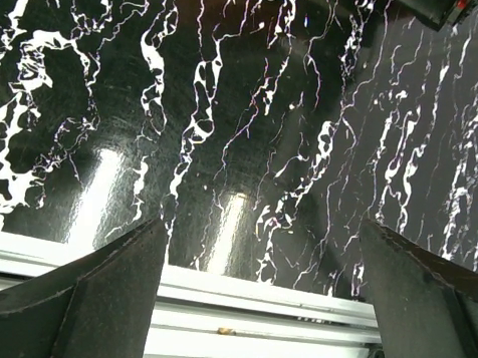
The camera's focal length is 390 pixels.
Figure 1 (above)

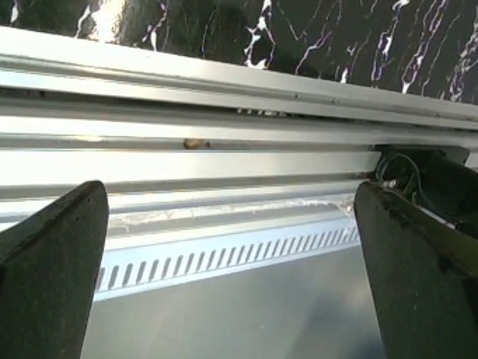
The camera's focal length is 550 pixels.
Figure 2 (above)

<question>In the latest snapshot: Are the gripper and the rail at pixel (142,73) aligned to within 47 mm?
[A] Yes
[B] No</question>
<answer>[B] No</answer>
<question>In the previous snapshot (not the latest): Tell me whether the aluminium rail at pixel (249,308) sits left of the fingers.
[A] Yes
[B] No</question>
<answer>[A] Yes</answer>
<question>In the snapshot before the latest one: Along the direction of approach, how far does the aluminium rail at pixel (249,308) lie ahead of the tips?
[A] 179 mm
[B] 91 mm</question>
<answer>[B] 91 mm</answer>
